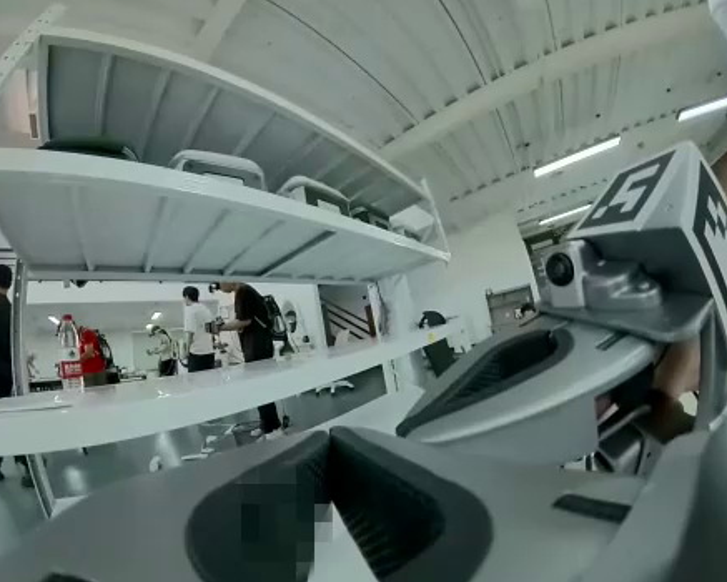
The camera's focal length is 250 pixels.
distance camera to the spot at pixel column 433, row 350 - 1790 mm
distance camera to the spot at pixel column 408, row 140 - 2306 mm
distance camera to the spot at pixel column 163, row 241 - 597 mm
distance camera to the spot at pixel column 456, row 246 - 5186 mm
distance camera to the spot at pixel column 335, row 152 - 1005 mm
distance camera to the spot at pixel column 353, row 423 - 1180 mm
